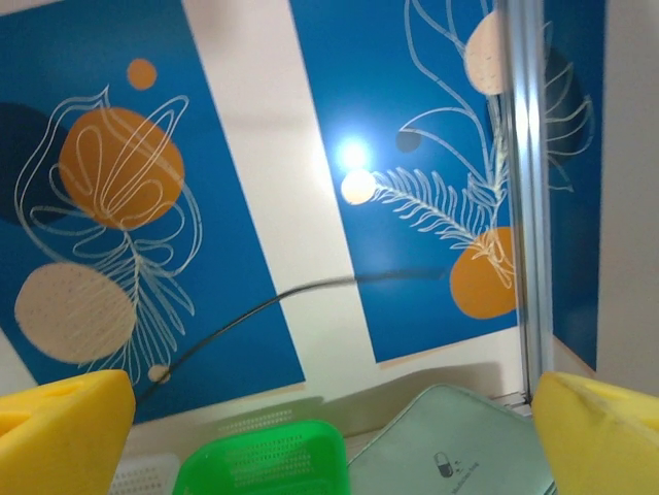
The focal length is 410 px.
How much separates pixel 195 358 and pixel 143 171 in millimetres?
306

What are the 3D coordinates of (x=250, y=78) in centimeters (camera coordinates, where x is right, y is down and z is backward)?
(-9.8, -21.6, -51.6)

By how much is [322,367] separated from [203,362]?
19.8 cm

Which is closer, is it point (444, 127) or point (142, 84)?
point (142, 84)

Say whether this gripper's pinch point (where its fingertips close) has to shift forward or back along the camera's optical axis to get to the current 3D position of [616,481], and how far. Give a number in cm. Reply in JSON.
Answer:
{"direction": "back", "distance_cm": 2.5}

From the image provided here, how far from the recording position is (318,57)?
51.4 cm

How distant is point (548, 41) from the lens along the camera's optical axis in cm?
48.5

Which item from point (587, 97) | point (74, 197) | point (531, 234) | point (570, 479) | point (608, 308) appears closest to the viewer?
point (570, 479)

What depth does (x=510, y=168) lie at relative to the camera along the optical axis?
0.58 m

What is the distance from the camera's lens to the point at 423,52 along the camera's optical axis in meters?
0.52

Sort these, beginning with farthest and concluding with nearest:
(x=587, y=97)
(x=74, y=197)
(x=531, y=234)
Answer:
1. (x=531, y=234)
2. (x=74, y=197)
3. (x=587, y=97)

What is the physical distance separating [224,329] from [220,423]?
0.19 meters

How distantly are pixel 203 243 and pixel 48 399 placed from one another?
529mm

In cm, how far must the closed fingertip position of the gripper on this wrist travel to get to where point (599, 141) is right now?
48.8

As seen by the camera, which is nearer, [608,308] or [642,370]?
[642,370]

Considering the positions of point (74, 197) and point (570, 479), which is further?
point (74, 197)

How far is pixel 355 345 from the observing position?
26.67 inches

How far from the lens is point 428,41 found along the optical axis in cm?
51.8

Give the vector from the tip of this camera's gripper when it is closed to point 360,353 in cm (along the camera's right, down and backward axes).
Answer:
(5.5, 14.5, -59.0)

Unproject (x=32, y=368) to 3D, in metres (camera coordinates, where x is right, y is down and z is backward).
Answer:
(-0.469, 0.192, -0.636)

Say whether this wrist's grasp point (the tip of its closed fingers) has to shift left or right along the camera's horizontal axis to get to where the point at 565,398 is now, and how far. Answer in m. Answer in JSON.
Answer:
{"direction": "right", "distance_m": 0.048}

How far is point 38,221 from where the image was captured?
0.56 m

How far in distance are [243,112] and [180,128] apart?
85 mm

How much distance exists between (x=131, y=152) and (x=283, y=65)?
0.23m

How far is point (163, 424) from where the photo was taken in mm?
699

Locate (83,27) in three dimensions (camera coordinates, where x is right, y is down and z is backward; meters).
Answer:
(-0.291, -0.263, -0.479)

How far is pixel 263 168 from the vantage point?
21.98 inches
